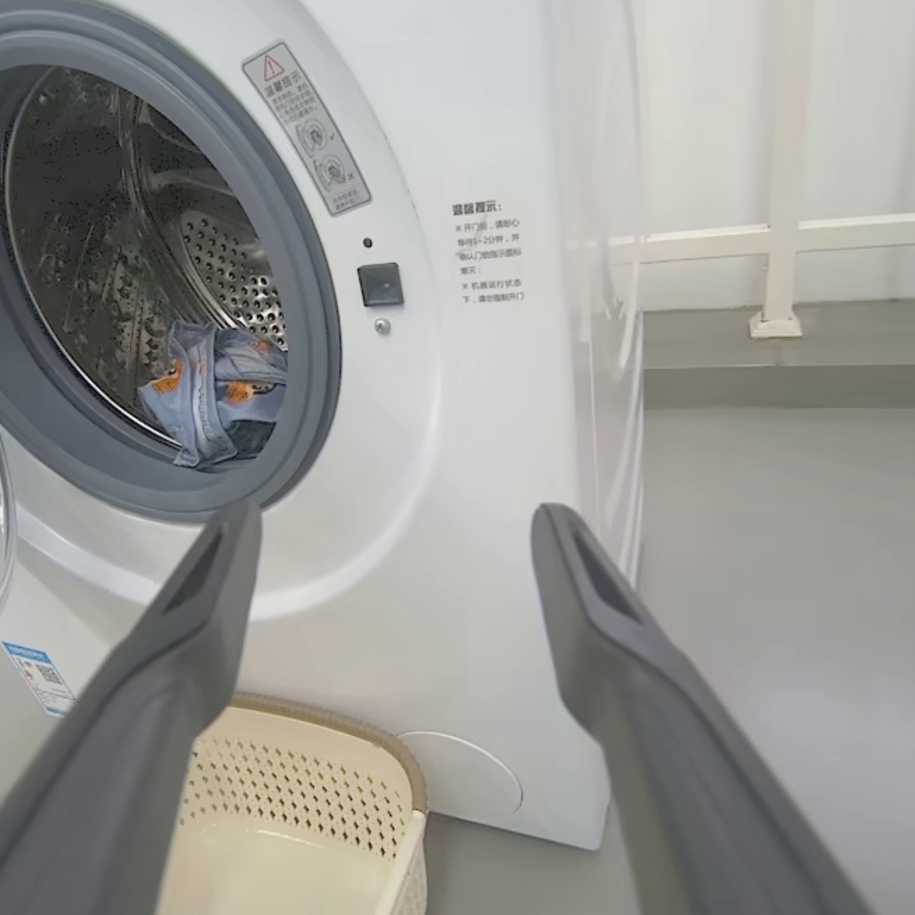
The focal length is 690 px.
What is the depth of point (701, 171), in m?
1.135
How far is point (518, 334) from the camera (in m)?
0.328
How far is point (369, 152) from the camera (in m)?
0.327
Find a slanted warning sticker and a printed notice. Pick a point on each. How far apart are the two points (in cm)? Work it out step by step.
Slanted warning sticker: at (274, 71), depth: about 32.6 cm
Printed notice: at (485, 232), depth: about 30.9 cm
Gap across the image: about 12.8 cm
Depth gap = 32.6 - 30.9 = 1.7 cm
Distance = sqrt(gap across the image^2 + depth gap^2) = sqrt(12.8^2 + 1.7^2) = 12.9 cm
